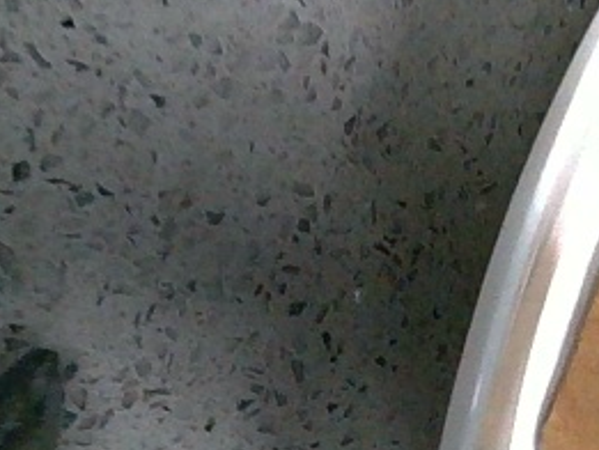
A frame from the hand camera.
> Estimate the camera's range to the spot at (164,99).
Its depth is about 98 mm.
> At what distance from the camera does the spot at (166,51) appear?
Approximately 98 mm.
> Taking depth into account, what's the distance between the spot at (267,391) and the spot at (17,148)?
They're about 45 mm apart.
